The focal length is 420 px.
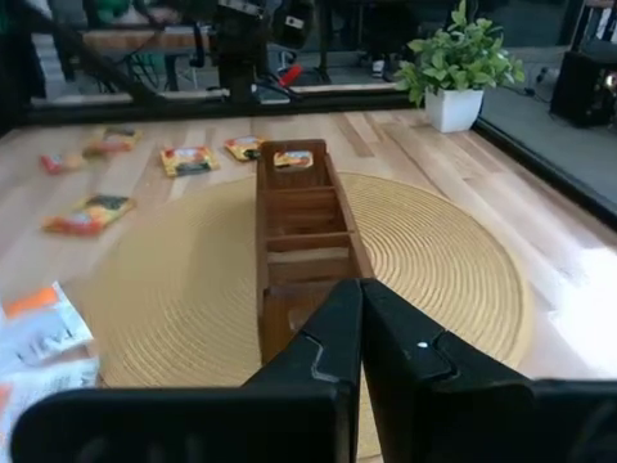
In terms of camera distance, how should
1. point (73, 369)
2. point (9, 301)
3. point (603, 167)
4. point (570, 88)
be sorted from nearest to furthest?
1. point (73, 369)
2. point (9, 301)
3. point (603, 167)
4. point (570, 88)

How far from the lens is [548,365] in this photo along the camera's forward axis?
0.271 m

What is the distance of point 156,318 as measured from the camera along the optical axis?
319 millimetres

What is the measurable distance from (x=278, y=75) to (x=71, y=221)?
457mm

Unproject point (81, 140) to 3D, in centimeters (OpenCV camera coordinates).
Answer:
(-33.6, -13.4, 63.1)

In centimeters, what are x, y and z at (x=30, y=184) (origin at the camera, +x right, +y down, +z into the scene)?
(-33.6, -5.7, 51.6)

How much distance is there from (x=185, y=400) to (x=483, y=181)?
528 millimetres

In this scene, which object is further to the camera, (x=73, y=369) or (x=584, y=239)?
(x=584, y=239)

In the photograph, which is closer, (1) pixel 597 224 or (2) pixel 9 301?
(2) pixel 9 301

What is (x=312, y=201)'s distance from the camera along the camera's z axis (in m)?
0.382

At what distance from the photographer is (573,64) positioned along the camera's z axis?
2.959 m

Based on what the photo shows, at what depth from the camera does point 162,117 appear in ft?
2.323

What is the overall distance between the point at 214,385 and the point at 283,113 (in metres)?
0.560

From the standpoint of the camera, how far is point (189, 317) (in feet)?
1.048

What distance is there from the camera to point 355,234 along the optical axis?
0.317 metres

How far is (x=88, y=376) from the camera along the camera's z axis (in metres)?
0.273

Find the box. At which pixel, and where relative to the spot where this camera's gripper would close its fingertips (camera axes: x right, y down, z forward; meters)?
(302, 220), offset (-0.021, -0.029, 0.282)

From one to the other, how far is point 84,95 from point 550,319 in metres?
0.764
